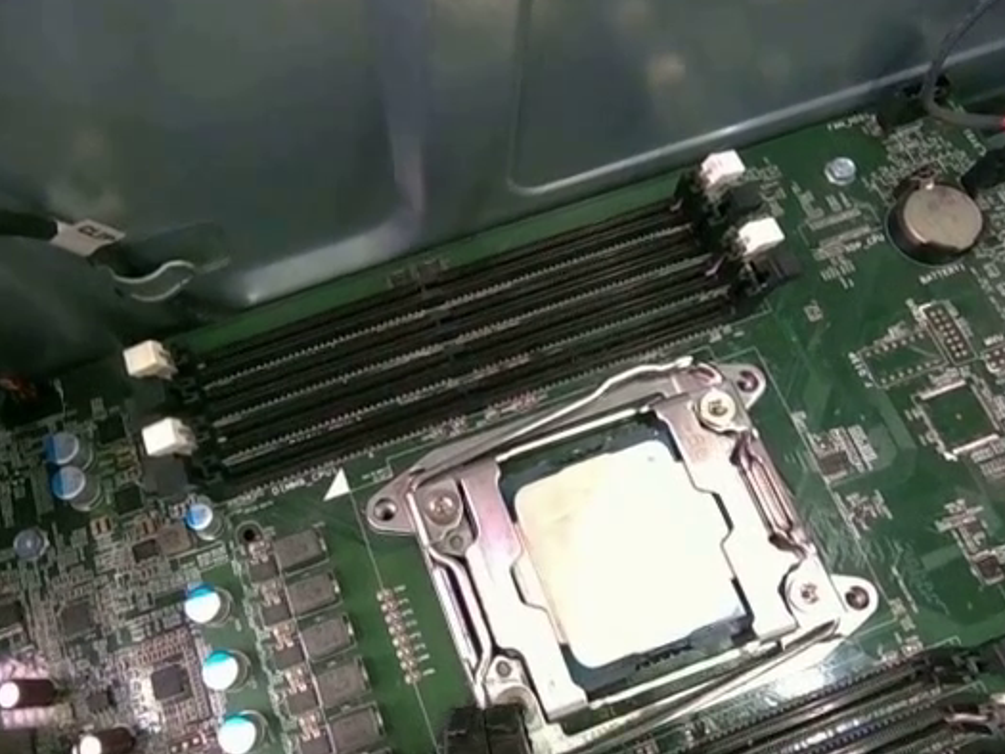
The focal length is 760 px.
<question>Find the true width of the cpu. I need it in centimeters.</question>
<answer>4.5</answer>
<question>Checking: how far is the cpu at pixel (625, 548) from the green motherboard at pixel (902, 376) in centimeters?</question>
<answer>8.7</answer>
